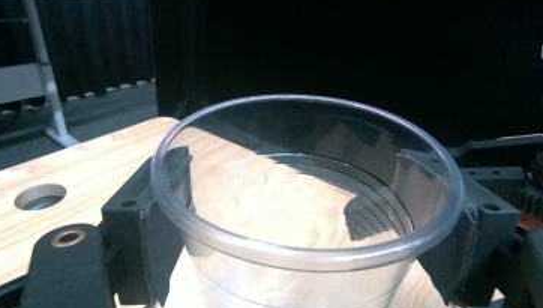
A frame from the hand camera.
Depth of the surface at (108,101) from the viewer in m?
2.16 metres
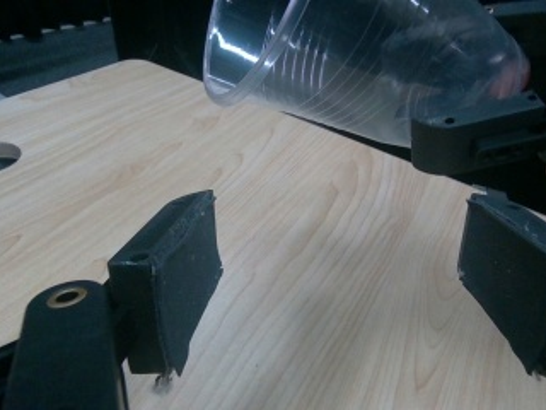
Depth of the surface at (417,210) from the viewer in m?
0.34 metres
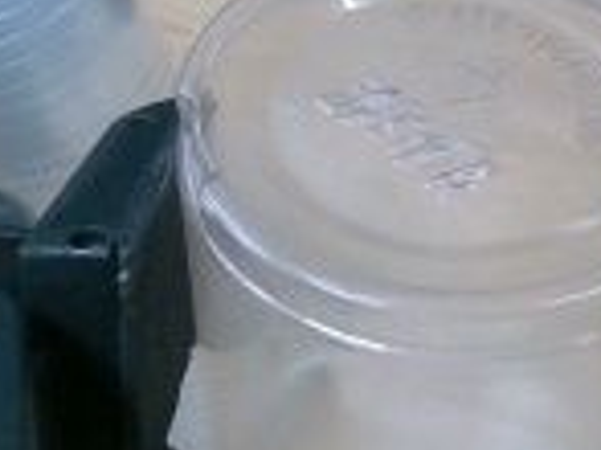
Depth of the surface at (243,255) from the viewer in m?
0.07 metres
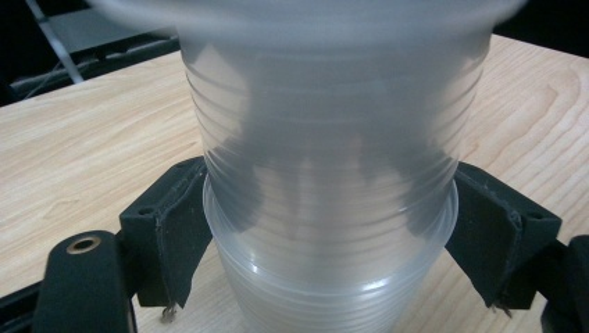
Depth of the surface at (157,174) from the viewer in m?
0.23 metres
